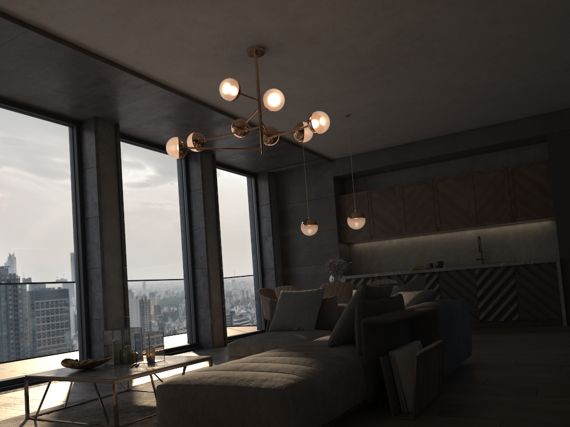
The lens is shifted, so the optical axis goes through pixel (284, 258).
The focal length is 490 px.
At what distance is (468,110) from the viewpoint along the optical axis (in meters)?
6.76

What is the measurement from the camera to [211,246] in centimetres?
756

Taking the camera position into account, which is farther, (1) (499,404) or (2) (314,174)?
(2) (314,174)

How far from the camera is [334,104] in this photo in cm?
615

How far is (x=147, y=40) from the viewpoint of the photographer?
4.33 m

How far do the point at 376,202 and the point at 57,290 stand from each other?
5283 mm

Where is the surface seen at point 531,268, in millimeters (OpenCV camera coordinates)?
(3562, 141, 7093)

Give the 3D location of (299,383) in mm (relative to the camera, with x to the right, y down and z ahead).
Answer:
(68, 600, 2350)

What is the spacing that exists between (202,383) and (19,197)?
3885 mm

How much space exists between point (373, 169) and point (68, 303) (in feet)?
17.5

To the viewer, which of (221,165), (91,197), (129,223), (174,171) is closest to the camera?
(91,197)

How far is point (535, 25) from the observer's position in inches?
179

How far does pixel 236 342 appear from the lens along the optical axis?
4542mm

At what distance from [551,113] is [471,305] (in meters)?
3.00

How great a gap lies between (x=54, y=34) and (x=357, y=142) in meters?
4.86

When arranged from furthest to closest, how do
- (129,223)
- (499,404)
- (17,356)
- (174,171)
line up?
(174,171) > (129,223) > (17,356) > (499,404)

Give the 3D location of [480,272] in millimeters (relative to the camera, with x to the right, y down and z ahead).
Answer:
(2957, 215, 7430)

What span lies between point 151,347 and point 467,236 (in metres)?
6.08

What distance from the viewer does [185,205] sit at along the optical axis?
7.52m

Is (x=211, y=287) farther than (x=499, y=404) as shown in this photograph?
Yes

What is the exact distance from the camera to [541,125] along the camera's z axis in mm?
7132

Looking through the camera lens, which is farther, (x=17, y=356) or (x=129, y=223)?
(x=129, y=223)

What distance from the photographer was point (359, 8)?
13.3 feet
